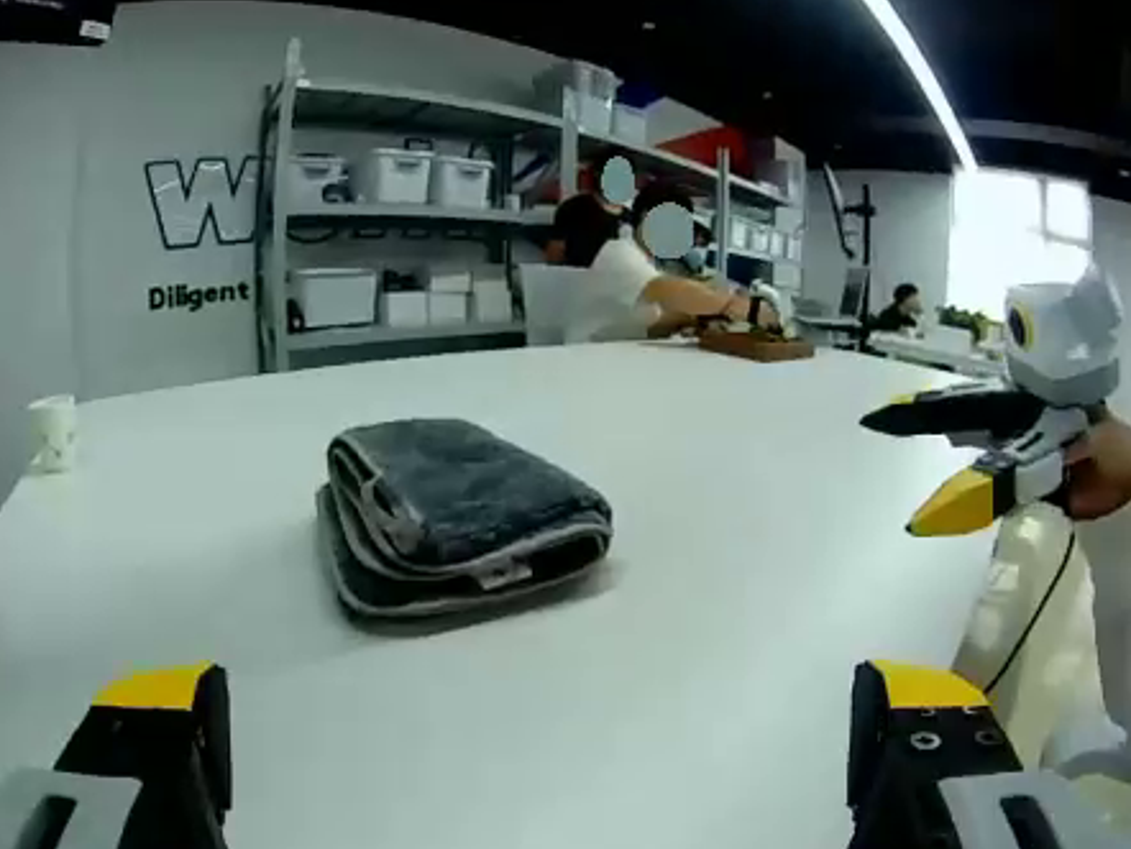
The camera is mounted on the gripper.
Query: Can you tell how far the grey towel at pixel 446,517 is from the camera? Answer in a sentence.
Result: In this image, the depth of the grey towel at pixel 446,517 is roughly 322 mm.
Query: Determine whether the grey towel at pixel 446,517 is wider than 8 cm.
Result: Yes.
